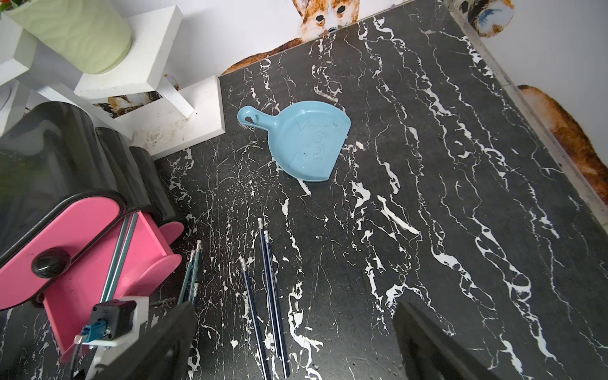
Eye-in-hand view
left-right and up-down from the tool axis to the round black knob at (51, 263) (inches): left by 10.9; down by 3.4
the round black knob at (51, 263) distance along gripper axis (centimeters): 11.7
